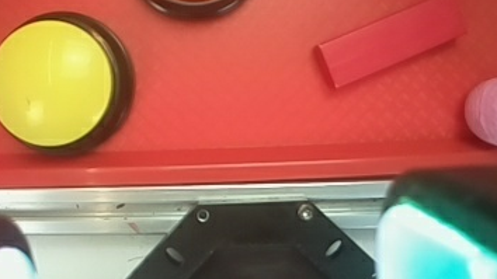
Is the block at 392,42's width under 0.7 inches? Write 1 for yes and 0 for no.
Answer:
0
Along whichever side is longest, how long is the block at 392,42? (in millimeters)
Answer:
I'd say 96 millimeters.
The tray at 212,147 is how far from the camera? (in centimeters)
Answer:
Close to 29.3 centimeters.
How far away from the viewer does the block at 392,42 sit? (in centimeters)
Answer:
The camera is 28.4 centimeters from the block at 392,42.
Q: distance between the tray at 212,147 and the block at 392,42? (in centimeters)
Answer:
About 12.9 centimeters apart.
